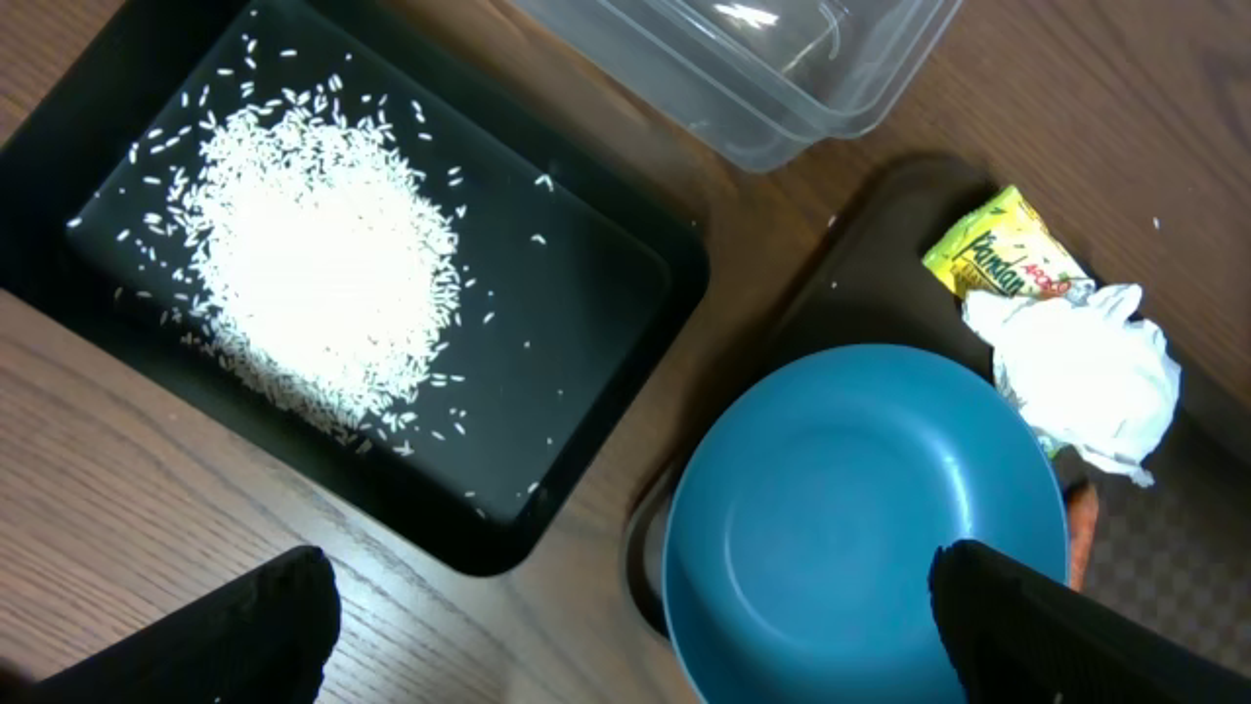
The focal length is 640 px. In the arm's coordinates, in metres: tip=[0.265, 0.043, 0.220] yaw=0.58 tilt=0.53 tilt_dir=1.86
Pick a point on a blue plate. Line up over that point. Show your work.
Blue plate: at (870, 460)
Where the gripper would land: (552, 439)
Error right in the image: about 0.169 m
Error up in the image: about -0.012 m
Image right, in the arm's axes = (cos(yaw), sin(yaw)) = (cos(0.58), sin(0.58)) = (0.836, 0.548)
Image up, in the arm's axes = (-sin(yaw), cos(yaw)) = (-0.548, 0.836)
Move = error right * image right + error up * image up = 0.169 * (0.836, 0.548) + (-0.012) * (-0.548, 0.836) = (0.148, 0.083) m
Goal = tip + move = (0.265, 0.043) + (0.148, 0.083) = (0.413, 0.126) m
Length of the move = sqrt(0.148^2 + 0.083^2) = 0.170 m
Lined up before moving (within 0.02 m)? 0.170 >= 0.02, so no
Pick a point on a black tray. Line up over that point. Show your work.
Black tray: at (589, 296)
Where the gripper would land: (552, 439)
Error right in the image: about 0.017 m
Error up in the image: about 0.072 m
Image right, in the arm's axes = (cos(yaw), sin(yaw)) = (cos(0.58), sin(0.58)) = (0.836, 0.548)
Image up, in the arm's axes = (-sin(yaw), cos(yaw)) = (-0.548, 0.836)
Move = error right * image right + error up * image up = 0.017 * (0.836, 0.548) + 0.072 * (-0.548, 0.836) = (-0.025, 0.070) m
Goal = tip + move = (0.265, 0.043) + (-0.025, 0.070) = (0.240, 0.113) m
Length of the move = sqrt((-0.025)^2 + 0.070^2) = 0.074 m
Lined up before moving (within 0.02 m)? 0.074 >= 0.02, so no
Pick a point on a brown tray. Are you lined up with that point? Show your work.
Brown tray: at (1169, 566)
Where the gripper would land: (552, 439)
Error right in the image: about 0.360 m
Error up in the image: about -0.076 m
Image right, in the arm's axes = (cos(yaw), sin(yaw)) = (cos(0.58), sin(0.58)) = (0.836, 0.548)
Image up, in the arm's axes = (-sin(yaw), cos(yaw)) = (-0.548, 0.836)
Move = error right * image right + error up * image up = 0.360 * (0.836, 0.548) + (-0.076) * (-0.548, 0.836) = (0.343, 0.134) m
Goal = tip + move = (0.265, 0.043) + (0.343, 0.134) = (0.608, 0.177) m
Length of the move = sqrt(0.343^2 + 0.134^2) = 0.368 m
Lined up (within 0.02 m)? 0.368 >= 0.02, so no
